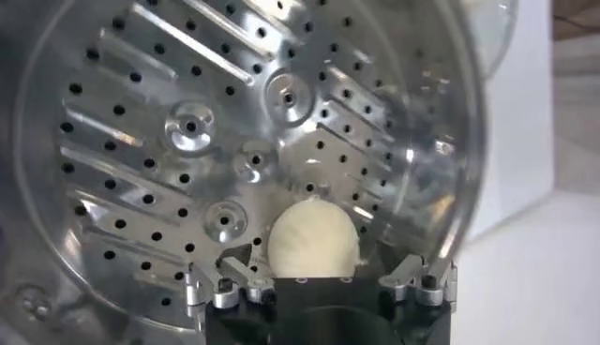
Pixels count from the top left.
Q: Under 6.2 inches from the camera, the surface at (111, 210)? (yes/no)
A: no
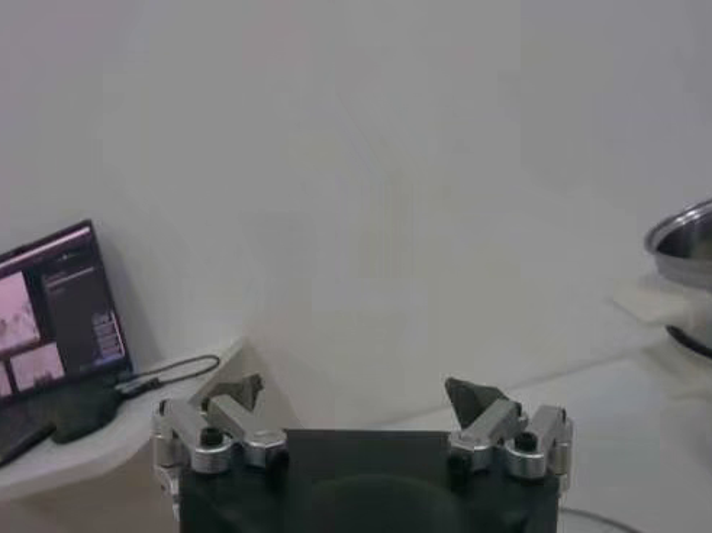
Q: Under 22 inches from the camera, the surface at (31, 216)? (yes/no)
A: no
